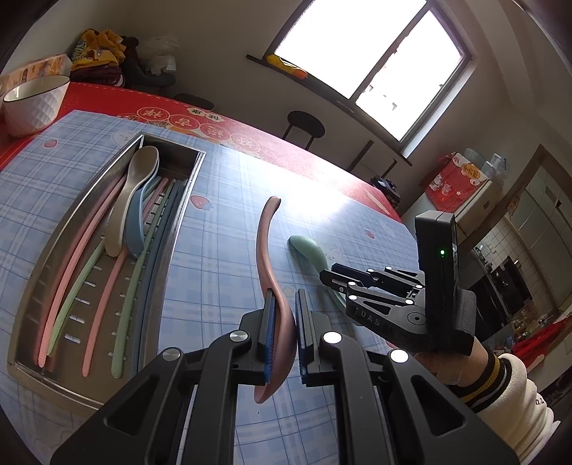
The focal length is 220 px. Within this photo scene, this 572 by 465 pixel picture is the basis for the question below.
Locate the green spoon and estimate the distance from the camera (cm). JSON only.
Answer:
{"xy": [311, 250], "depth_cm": 26.4}

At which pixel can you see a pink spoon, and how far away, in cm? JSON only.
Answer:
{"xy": [262, 250], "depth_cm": 13.8}

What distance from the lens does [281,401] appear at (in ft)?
0.455

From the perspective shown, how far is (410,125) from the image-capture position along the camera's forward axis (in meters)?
1.522

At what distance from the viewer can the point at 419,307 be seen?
156mm

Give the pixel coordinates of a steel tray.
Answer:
[54,250]

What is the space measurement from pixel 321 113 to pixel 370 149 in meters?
0.506

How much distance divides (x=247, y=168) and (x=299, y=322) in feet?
1.064

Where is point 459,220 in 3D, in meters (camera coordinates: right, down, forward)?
(1.448, -0.140, 1.387)

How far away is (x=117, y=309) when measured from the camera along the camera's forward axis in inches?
4.75

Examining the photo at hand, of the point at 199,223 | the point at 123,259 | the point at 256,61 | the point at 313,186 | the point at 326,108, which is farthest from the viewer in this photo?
the point at 326,108

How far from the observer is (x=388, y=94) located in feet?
4.237

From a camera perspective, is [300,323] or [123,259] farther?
[123,259]

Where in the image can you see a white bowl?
(34, 104)

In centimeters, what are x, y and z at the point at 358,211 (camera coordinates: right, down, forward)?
(17.9, -6.3, 50.9)

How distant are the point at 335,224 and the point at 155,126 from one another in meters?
0.377

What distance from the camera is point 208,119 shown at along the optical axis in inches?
17.38

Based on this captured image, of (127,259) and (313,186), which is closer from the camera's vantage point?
(127,259)

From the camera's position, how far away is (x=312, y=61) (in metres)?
1.061

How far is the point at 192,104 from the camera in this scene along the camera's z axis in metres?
0.862

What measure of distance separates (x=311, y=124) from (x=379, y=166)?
0.758 metres

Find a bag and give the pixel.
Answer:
(159, 46)
